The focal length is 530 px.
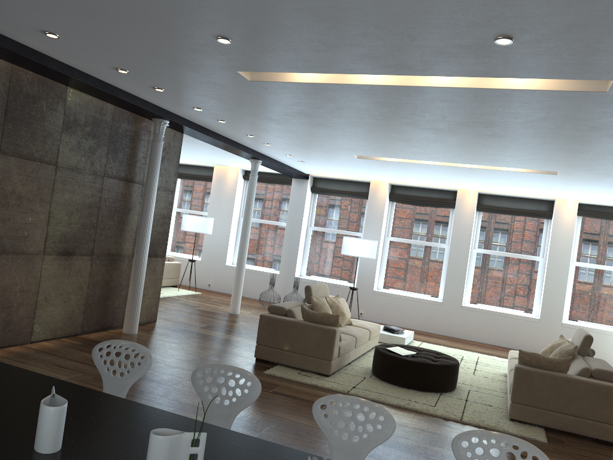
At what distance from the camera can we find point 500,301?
35.4 ft

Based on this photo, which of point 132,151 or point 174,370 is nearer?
point 174,370

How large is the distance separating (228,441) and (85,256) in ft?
16.3

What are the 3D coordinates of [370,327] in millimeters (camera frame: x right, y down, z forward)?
(982, 1485, 8104)

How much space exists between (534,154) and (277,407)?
4298 mm

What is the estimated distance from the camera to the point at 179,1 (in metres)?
3.42

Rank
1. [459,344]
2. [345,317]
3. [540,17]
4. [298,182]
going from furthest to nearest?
[298,182], [459,344], [345,317], [540,17]

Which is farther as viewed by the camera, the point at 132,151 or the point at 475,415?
the point at 132,151

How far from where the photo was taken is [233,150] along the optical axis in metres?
9.01

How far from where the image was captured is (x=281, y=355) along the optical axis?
641 cm

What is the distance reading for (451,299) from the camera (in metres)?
10.8

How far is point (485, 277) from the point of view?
10.9 metres

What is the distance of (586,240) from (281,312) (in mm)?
6897

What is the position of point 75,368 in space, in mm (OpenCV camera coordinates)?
(-2289, 1371, 5252)

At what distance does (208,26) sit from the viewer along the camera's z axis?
12.4ft

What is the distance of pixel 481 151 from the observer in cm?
674

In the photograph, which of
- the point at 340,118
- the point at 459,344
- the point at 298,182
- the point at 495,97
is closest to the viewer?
the point at 495,97

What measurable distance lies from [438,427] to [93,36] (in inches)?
182

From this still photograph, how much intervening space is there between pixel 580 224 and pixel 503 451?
30.2 feet

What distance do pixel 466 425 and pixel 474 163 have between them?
3902 millimetres

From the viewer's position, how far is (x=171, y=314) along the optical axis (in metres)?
8.89

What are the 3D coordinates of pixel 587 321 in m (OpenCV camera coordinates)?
(5.41, 1.76, 10.22)

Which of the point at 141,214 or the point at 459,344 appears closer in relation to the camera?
the point at 141,214
